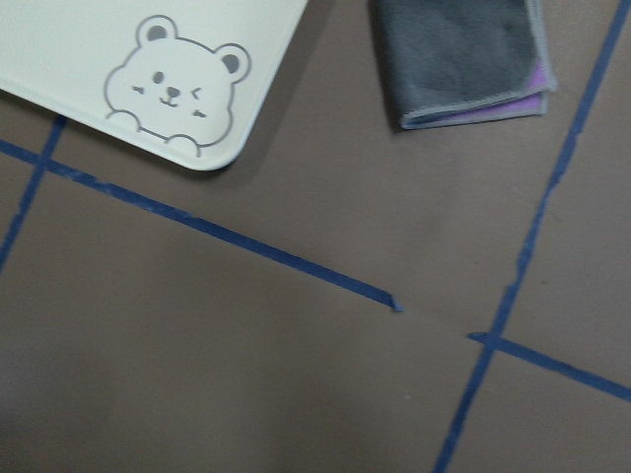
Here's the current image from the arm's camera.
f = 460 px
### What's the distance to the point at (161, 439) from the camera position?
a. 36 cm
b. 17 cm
a

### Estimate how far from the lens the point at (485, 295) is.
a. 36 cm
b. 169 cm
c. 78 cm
a

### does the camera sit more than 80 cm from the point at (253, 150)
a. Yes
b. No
b

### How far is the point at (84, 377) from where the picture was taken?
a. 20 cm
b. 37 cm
b

